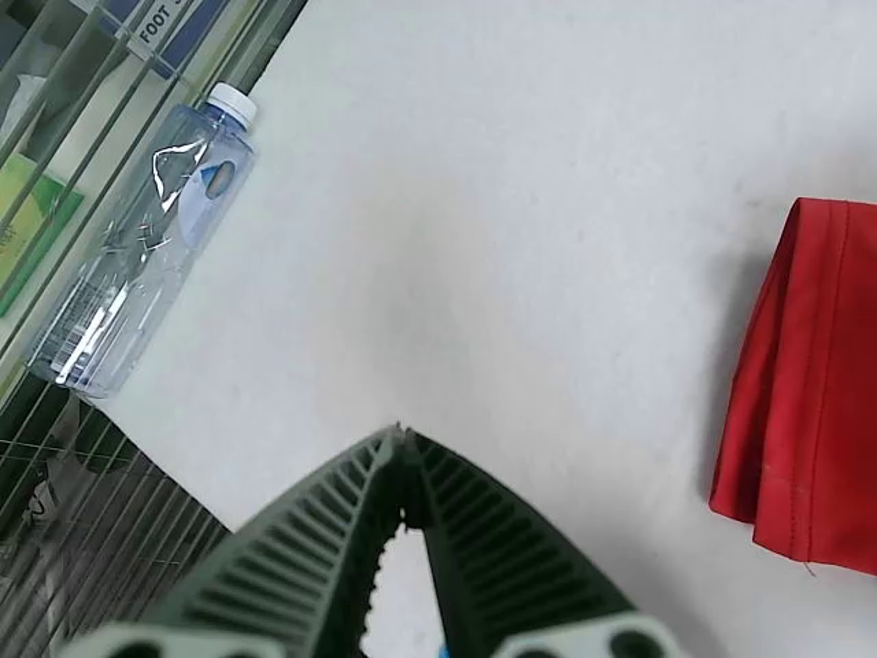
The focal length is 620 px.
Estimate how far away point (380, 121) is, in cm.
42.2
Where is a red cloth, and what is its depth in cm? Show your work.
Position in the image: (796, 466)
Edges: (793, 207), (793, 558)
Apparent size = 558 - 207 = 351 px
Real size ~ 14.3 cm
Depth = focal length * real size / apparent size = 620 * 14.3 / 351 = 25.3 cm
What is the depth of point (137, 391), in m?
0.434
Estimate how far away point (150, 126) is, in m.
0.483
